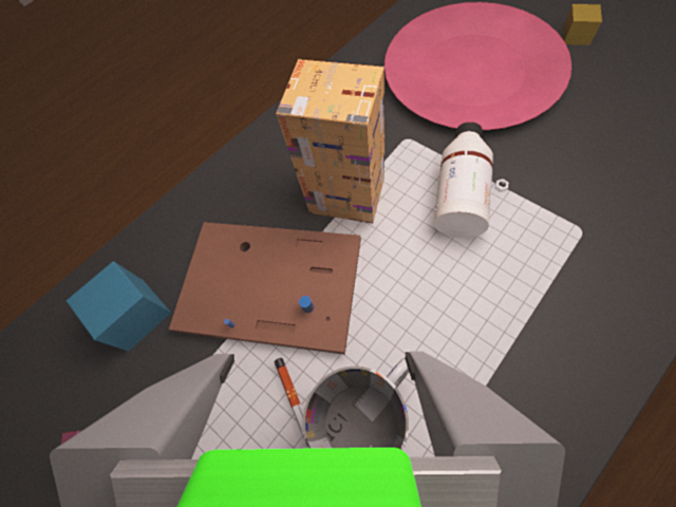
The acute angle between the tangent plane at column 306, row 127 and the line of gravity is 0 deg.
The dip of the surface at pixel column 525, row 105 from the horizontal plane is 14 deg.
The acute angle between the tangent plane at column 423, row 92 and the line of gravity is 73 deg.
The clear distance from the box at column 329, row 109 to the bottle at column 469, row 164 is 6.4 cm.
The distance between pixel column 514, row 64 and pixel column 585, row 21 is 9.8 cm.
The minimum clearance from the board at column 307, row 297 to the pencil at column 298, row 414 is 1.2 cm.
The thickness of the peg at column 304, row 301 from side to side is 1.2 cm.
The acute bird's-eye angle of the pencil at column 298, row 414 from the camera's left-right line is 65 deg.
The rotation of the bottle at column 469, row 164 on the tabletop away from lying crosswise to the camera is 78 deg.
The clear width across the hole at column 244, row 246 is 1.3 cm.
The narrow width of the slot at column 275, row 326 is 0.9 cm.
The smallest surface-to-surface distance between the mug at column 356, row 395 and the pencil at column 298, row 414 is 1.0 cm.
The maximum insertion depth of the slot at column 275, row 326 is 0.4 cm.
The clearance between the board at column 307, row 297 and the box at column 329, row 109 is 2.3 cm.
